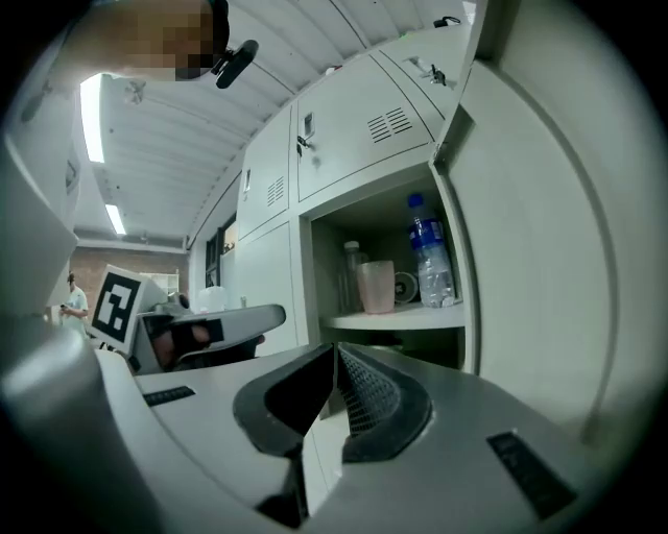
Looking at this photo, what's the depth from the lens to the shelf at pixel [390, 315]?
It's about 26.0 cm away.
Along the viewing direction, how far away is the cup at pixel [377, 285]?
The cup at pixel [377, 285] sits about 29.9 cm away.
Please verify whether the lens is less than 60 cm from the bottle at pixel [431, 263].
yes
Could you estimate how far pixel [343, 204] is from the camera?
Its depth is about 27.1 cm.
